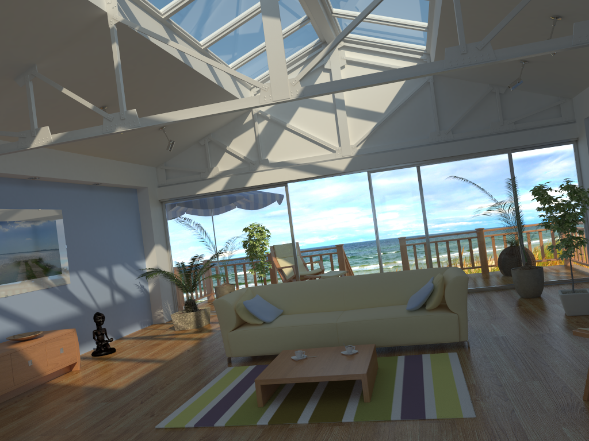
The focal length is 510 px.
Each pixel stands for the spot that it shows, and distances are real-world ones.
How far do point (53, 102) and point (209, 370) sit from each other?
311 cm

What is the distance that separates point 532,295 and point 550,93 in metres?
2.85

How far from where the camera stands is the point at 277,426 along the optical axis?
3267mm

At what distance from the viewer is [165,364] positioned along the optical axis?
5318 millimetres

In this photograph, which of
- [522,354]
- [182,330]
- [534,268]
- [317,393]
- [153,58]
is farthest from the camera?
[182,330]

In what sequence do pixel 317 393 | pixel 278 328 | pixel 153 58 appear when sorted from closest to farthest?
1. pixel 317 393
2. pixel 278 328
3. pixel 153 58

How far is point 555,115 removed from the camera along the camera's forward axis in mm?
7174

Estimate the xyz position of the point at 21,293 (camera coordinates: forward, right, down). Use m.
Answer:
(5.61, -3.00, 0.81)

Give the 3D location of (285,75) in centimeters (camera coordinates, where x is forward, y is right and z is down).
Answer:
(394, -7, -112)

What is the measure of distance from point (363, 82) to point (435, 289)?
78.4 inches

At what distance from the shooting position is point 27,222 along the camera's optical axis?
582 cm

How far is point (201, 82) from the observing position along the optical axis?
21.1 feet

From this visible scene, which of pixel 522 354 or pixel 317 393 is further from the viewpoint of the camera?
pixel 522 354

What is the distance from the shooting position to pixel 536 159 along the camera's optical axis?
7264 mm

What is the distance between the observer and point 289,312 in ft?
18.0

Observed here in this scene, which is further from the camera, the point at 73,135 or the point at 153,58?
the point at 153,58

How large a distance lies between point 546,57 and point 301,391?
181 inches

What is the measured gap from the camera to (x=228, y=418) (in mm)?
3483

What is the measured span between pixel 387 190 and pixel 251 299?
11.0ft

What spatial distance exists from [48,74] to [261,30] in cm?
288

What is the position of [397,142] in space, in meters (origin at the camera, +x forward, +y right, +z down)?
(7.68, 1.55, -1.18)

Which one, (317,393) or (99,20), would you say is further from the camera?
(99,20)

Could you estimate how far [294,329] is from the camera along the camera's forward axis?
482 cm
